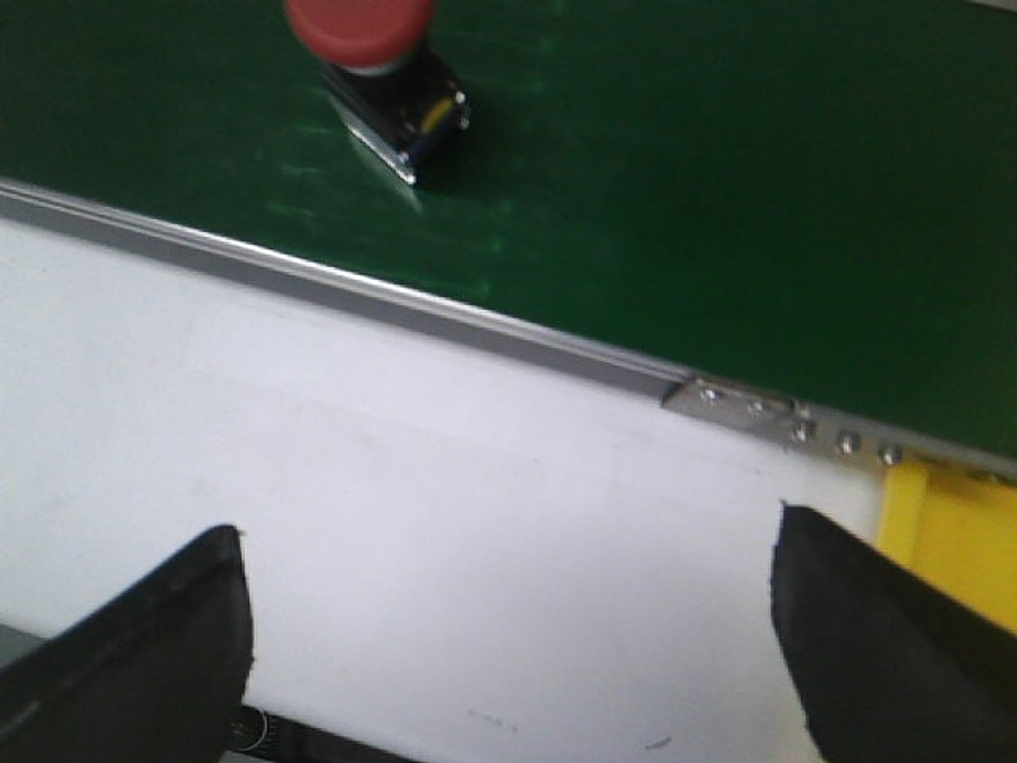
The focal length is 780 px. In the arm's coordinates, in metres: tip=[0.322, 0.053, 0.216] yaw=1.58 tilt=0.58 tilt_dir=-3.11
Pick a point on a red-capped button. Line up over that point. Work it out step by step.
Red-capped button: pixel (351, 32)
Going straight down, the gripper lands at: (531, 551)
Error right in the picture ~ -0.040 m
Error up in the picture ~ 0.130 m
Picture right, in the arm's axes = (cos(yaw), sin(yaw)) = (cos(1.58), sin(1.58)) = (-0.009, 1.000)
Picture up, in the arm's axes = (-sin(yaw), cos(yaw)) = (-1.000, -0.009)
Move = error right * picture right + error up * picture up = -0.040 * (-0.009, 1.000) + 0.130 * (-1.000, -0.009) = (-0.130, -0.041) m
Target = tip + move = (0.322, 0.053) + (-0.130, -0.041) = (0.192, 0.012) m
Length of the move = sqrt((-0.130)**2 + (-0.041)**2) = 0.136 m
Lined up before moving (within 0.02 m)? 0.136 >= 0.02, so no
